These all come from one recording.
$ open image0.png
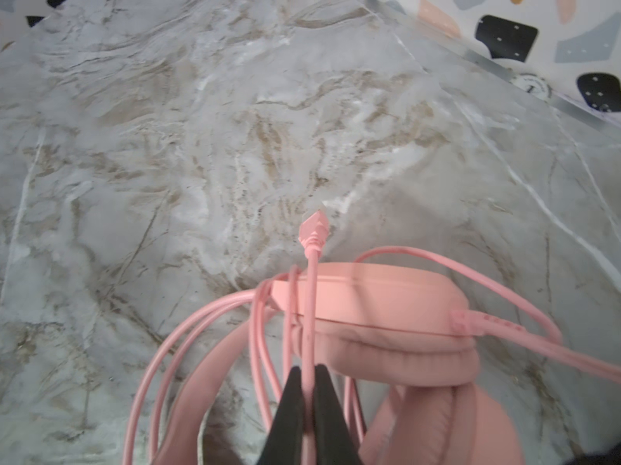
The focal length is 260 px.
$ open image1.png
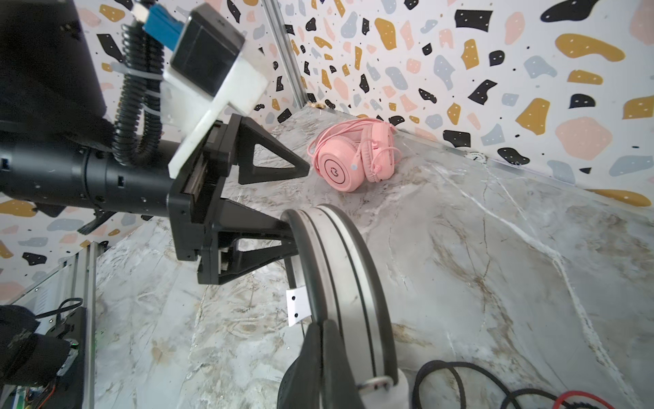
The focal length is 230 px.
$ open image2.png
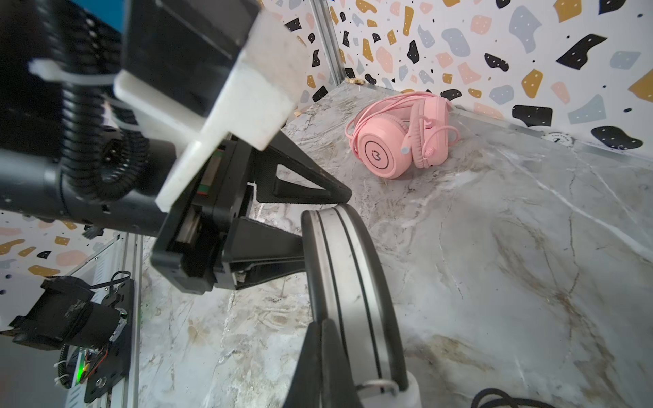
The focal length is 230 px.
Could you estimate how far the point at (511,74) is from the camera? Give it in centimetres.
37.3 cm
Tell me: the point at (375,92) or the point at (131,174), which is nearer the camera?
the point at (131,174)
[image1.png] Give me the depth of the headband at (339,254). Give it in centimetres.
11.0 cm
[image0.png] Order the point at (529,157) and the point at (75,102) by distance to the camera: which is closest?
the point at (529,157)
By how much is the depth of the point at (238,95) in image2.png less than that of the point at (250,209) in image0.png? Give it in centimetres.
16.9 cm
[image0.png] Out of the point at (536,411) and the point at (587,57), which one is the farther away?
the point at (587,57)
